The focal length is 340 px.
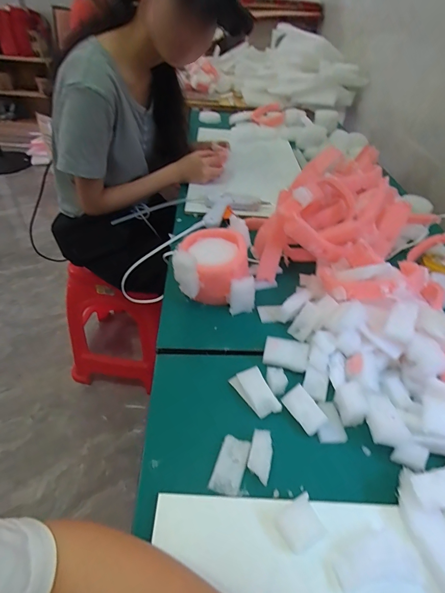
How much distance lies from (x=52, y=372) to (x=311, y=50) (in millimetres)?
1659

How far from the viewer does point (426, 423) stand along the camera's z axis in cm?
36.7

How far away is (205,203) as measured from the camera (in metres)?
0.733

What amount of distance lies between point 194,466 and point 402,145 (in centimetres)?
149.9

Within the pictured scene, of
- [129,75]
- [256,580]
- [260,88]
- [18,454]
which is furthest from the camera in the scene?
[260,88]

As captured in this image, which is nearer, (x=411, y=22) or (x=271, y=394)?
(x=271, y=394)

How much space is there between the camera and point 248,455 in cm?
35.3

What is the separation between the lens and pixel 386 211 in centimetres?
61.3

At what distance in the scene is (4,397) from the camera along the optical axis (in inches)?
47.21

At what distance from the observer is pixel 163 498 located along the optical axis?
0.321m

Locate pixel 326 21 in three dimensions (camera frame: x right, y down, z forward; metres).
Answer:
(0.616, -1.630, 2.035)

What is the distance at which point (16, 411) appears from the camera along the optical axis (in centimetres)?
117.3

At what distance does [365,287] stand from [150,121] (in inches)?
26.14

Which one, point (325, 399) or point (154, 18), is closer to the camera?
point (325, 399)

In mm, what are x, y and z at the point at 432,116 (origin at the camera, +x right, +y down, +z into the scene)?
(787, -676, 1286)

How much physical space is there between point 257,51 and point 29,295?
174.3 cm

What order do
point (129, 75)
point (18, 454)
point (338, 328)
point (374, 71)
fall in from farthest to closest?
1. point (374, 71)
2. point (18, 454)
3. point (129, 75)
4. point (338, 328)

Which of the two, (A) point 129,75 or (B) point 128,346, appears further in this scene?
(B) point 128,346

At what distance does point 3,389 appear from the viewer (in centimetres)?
121.9

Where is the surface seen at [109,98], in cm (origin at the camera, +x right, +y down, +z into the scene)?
(-21.6, -37.8, 65.6)

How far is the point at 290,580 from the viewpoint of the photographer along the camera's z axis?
282 millimetres

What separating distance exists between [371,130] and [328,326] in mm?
1367

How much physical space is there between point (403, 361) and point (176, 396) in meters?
0.298
